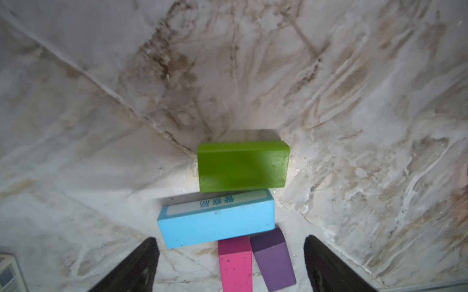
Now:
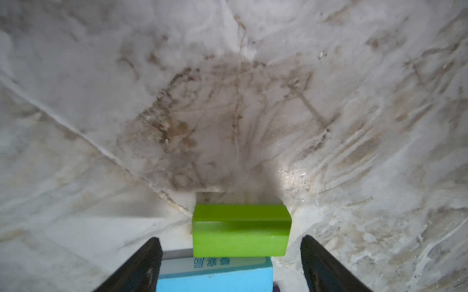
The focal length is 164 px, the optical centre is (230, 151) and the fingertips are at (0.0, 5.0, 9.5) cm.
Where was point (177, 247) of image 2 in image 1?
[183, 191]
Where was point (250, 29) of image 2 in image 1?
out of view
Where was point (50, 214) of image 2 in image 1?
[57, 161]
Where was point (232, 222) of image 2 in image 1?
[235, 153]
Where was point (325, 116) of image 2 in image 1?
[316, 45]
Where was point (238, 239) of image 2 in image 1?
[241, 170]
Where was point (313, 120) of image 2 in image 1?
[305, 49]
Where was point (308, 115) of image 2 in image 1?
[300, 44]
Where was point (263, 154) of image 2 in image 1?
[261, 88]
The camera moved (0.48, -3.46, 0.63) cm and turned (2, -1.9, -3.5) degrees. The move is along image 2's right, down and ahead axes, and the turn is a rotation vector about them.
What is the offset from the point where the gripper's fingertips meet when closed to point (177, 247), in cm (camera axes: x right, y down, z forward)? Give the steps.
Match in image 1: (183, 191)
Lens distortion: small
Corrected for the turn = (183, 191) rotated by (-2, 1.9, 3.5) degrees = (186, 194)
Parallax in y = 194 - 247 = -53 px
Pixels from centre = 194 - 151 = 43 px
Depth = (focal length * move down - pixels from centre * move ahead) / parallax = (164 * (-3.46) - 43 * 0.63) / (-53) = (-567.44 - 27.09) / (-53) = -594.53 / (-53) = 11.2 cm
Right of the camera: about -3.6 cm
Down from the camera: about 6.1 cm
From the fingertips = (right, down, depth) - fingertips = (-3.6, 6.1, 11.2) - (0.0, 5.0, 9.5) = (-3.6, 1.1, 1.7) cm
Between the fingers? maybe
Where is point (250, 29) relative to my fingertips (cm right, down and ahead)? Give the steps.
Match in image 1: out of view, so can't triangulate
Depth by eye: about 7.7 cm
Right of the camera: about 0.9 cm
Down from the camera: about -5.4 cm
From the fingertips = (right, down, depth) - fingertips = (0.9, -5.4, 7.7) - (0.0, 5.0, 9.5) = (0.9, -10.4, -1.8) cm
Between the fingers? no
